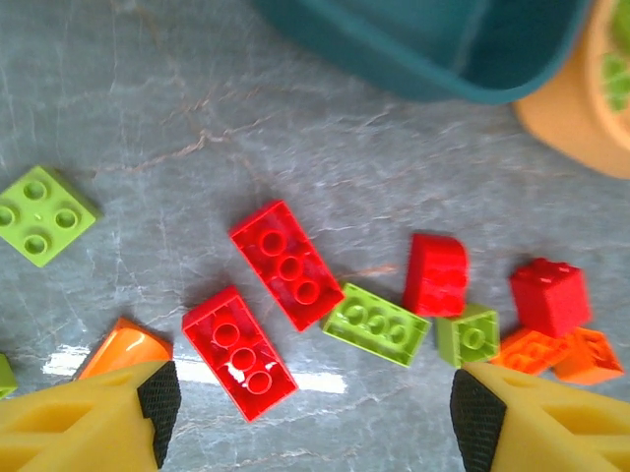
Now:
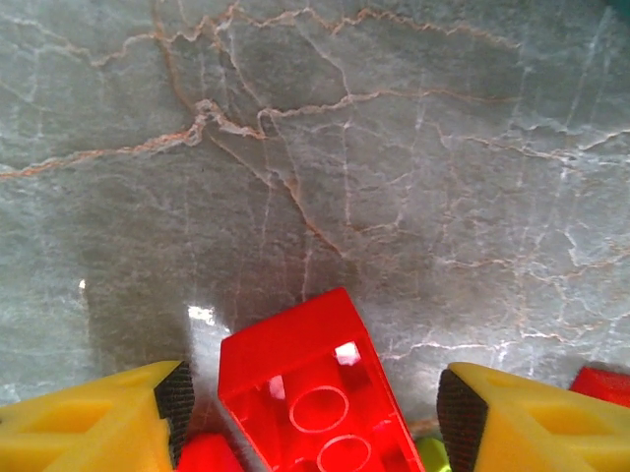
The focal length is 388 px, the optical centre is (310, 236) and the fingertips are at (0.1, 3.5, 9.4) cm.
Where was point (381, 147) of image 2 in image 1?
[277, 138]
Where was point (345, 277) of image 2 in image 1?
[275, 198]
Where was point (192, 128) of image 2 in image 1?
[199, 141]
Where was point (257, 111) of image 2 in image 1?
[224, 131]
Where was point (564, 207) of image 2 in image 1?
[367, 152]
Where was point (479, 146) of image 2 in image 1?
[318, 130]
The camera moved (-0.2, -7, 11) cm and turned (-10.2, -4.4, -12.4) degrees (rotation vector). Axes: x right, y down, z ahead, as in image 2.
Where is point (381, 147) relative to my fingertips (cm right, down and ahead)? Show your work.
Match in image 1: (277, 138)
Lens distortion: small
Without the rotation = (277, 138) rotated by (10.2, 4.4, 12.4) degrees = (337, 59)
Parallax in y = 59 - 147 = -88 px
Pixels from centre = 59 - 236 = -177 px
Depth = (focal length * move down - pixels from centre * move ahead) / parallax = (388 * (-7) - (-177) * 11) / (-88) = (-2716 - (-1947)) / (-88) = -769 / (-88) = 8.7 cm
Right of the camera = (x - centre x) * depth / focal length = (381 - 310) * 8.7 / 388 = 1.6 cm
Down from the camera = (y - centre y) * depth / focal length = (147 - 236) * 8.7 / 388 = -2.0 cm
From the fingertips = (right, down, depth) - fingertips = (1.6, -2.0, 8.7) - (0.1, 3.5, 9.4) = (1.5, -5.5, -0.7) cm
Between the fingers? no
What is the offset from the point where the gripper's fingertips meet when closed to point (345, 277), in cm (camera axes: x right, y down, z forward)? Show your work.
Match in image 1: (275, 198)
Lens distortion: small
Without the rotation = (275, 198) rotated by (10.2, 4.4, 12.4) degrees = (321, 123)
Parallax in y = 123 - 277 = -154 px
Pixels from centre = 123 - 236 = -113 px
Depth = (focal length * move down - pixels from centre * move ahead) / parallax = (388 * (-7) - (-113) * 11) / (-154) = (-2716 - (-1243)) / (-154) = -1473 / (-154) = 9.6 cm
Right of the camera = (x - centre x) * depth / focal length = (345 - 310) * 9.6 / 388 = 0.9 cm
Down from the camera = (y - centre y) * depth / focal length = (277 - 236) * 9.6 / 388 = 1.0 cm
From the fingertips = (right, down, depth) - fingertips = (0.9, 1.0, 9.6) - (0.1, 3.5, 9.4) = (0.8, -2.5, 0.2) cm
Between the fingers? no
